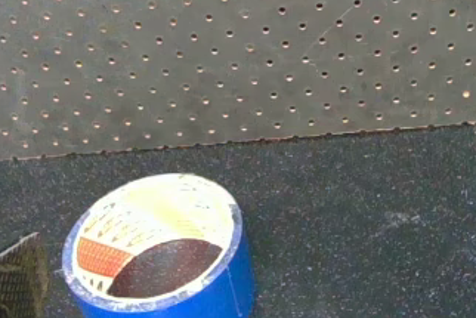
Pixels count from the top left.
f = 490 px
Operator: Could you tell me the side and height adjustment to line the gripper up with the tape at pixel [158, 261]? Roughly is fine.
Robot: 69 millimetres left; 154 millimetres down.
